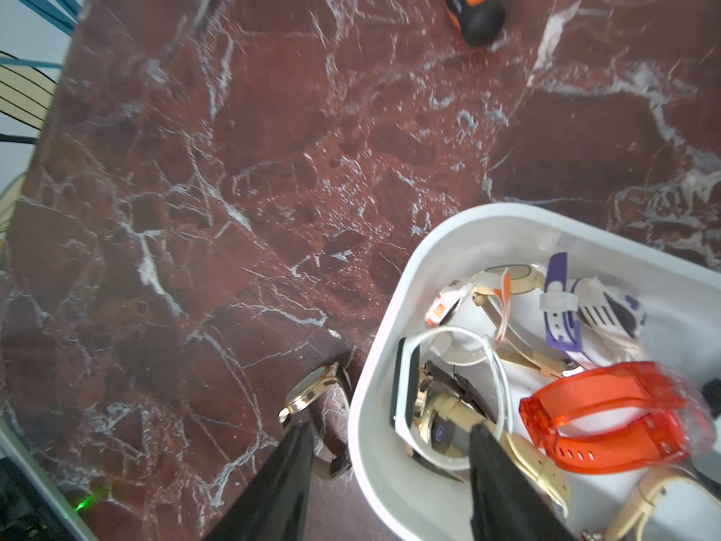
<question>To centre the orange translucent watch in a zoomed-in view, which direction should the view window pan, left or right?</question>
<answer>right</answer>
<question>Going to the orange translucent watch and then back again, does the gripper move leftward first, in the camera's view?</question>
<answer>no</answer>
